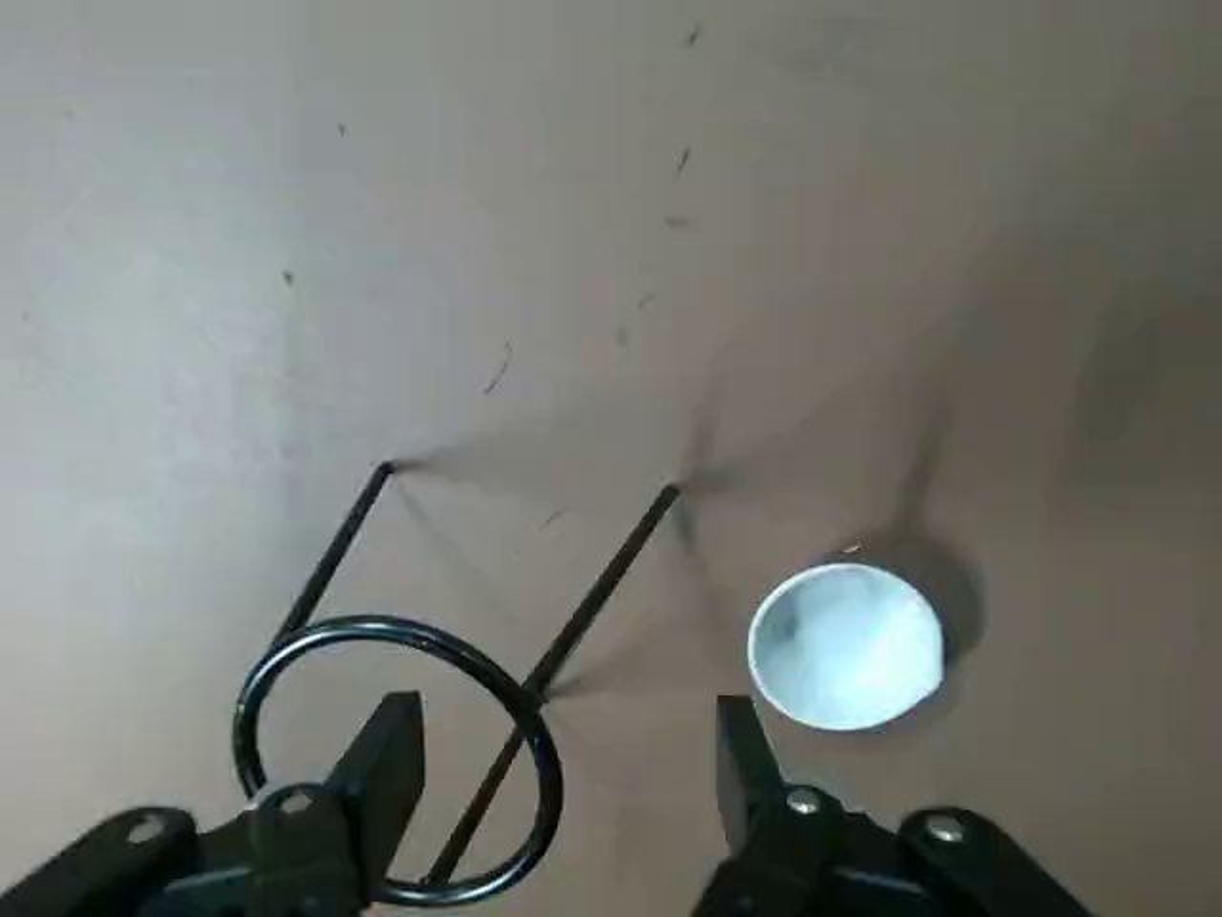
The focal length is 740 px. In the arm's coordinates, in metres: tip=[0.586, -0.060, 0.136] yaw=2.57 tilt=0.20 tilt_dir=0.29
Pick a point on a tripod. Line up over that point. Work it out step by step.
Tripod: pixel (411, 736)
Going straight down, the gripper lands at: (636, 516)
Gap right in the picture ≈ -0.026 m
Gap up in the picture ≈ 0.008 m (measured in the arm's xy plane; from this camera angle, the point appears below the landing spot)
Picture right, in the arm's axes = (cos(yaw), sin(yaw)) = (cos(2.57), sin(2.57)) = (-0.841, 0.541)
Picture up, in the arm's axes = (-sin(yaw), cos(yaw)) = (-0.541, -0.841)
Move = gap right × picture right + gap up × picture up = -0.026 × (-0.841, 0.541) + 0.008 × (-0.541, -0.841) = (0.018, -0.021) m
Goal = tip + move = (0.586, -0.060) + (0.018, -0.021) = (0.604, -0.081) m
Length of the move = √(0.018² + (-0.021)²) = 0.028 m
Lined up already (within 0.02 m)? 0.028 ≥ 0.02, so no
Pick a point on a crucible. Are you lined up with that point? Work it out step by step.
Crucible: pixel (848, 644)
Going straight down, the gripper lands at: (636, 516)
Gap right in the picture ≈ 0.079 m
Gap up in the picture ≈ -0.044 m
Picture right, in the arm's axes = (cos(yaw), sin(yaw)) = (cos(2.57), sin(2.57)) = (-0.841, 0.541)
Picture up, in the arm's axes = (-sin(yaw), cos(yaw)) = (-0.541, -0.841)
Move = gap right × picture right + gap up × picture up = 0.079 × (-0.841, 0.541) + (-0.044) × (-0.541, -0.841) = (-0.043, 0.080) m
Goal = tip + move = (0.586, -0.060) + (-0.043, 0.080) = (0.543, 0.020) m
Length of the move = √((-0.043)² + 0.080²) = 0.091 m
Lined up (within 0.02 m)? 0.091 ≥ 0.02, so no
